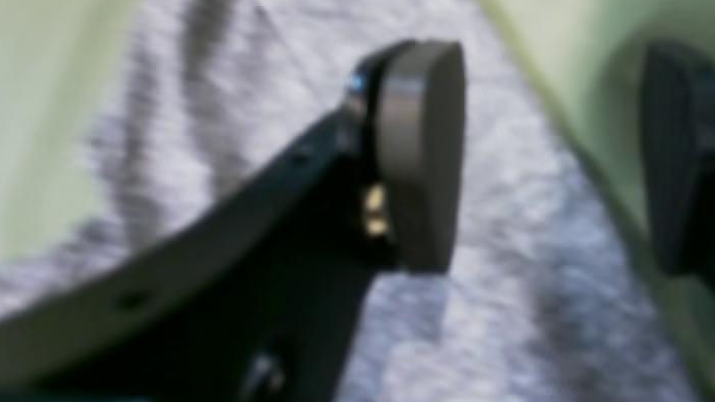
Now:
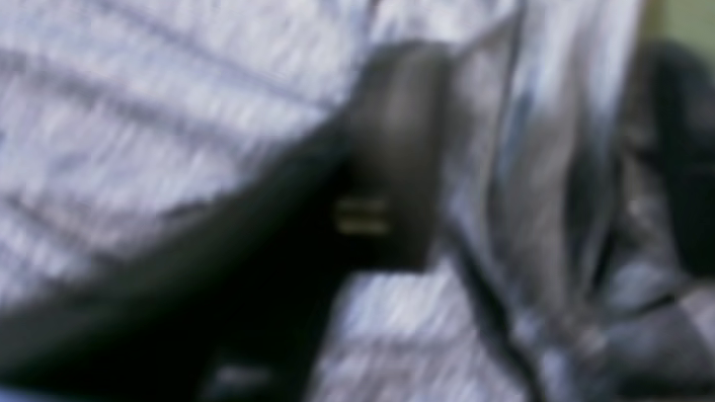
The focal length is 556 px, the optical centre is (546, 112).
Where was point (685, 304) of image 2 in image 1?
out of view
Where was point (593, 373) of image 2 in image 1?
out of view
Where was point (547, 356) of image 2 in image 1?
out of view
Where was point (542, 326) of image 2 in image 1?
out of view
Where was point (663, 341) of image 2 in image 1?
out of view
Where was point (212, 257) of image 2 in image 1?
on the gripper
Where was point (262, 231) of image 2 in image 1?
on the gripper
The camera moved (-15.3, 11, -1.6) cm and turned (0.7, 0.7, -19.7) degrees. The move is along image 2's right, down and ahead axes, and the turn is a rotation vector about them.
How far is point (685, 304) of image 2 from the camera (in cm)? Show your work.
Same point in image 1: out of view, so can't triangulate
Depth by eye ~ 12.5 cm
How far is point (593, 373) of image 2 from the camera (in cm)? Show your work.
Same point in image 1: out of view, so can't triangulate
Depth by eye ~ 12.3 cm
